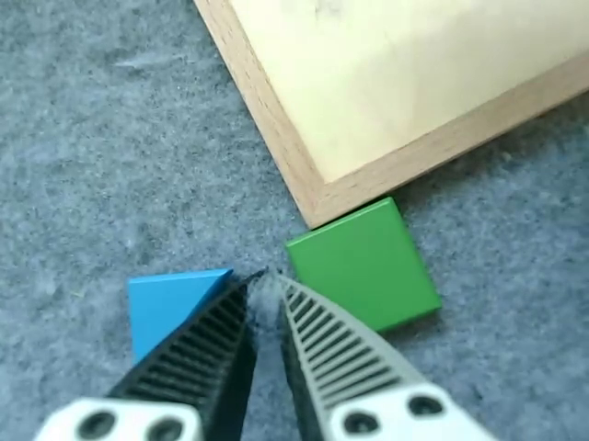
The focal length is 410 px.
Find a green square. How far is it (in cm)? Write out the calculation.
Location: (363, 269)
Opposite edges: (338, 219), (387, 329)
Span in the image = √((387 - 338)² + (329 - 219)²) = 120 px
Physical span ≈ 3.4 cm
Depth = focal length × physical span / span in the image = 410 × 3.4 / 120 = 11.6 cm
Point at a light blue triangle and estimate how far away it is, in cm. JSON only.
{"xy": [169, 298], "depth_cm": 12.9}
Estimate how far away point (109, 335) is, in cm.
14.3
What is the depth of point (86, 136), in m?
0.148
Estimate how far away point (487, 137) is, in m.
0.118
